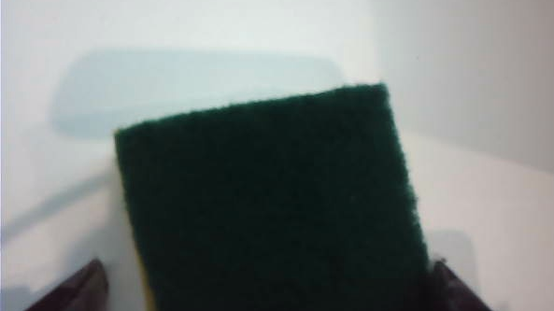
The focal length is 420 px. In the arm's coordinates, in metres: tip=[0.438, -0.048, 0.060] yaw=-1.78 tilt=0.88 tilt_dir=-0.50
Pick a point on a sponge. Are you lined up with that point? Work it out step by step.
Sponge: at (272, 209)
Going straight down, the gripper lands at: (265, 277)
Offset right in the picture ~ 0.000 m
Offset up in the picture ~ 0.014 m
Picture right, in the arm's axes = (cos(yaw), sin(yaw)) = (cos(-1.78), sin(-1.78)) = (-0.208, -0.978)
Picture up, in the arm's axes = (-sin(yaw), cos(yaw)) = (0.978, -0.208)
Move = offset right * picture right + offset up * picture up = 0.000 * (-0.208, -0.978) + 0.014 * (0.978, -0.208) = (0.014, -0.003) m
Target = tip + move = (0.438, -0.048) + (0.014, -0.003) = (0.452, -0.051) m
Distance to move = sqrt(0.014**2 + (-0.003)**2) = 0.014 m
Lined up (within 0.02 m)? 0.014 < 0.02, so yes
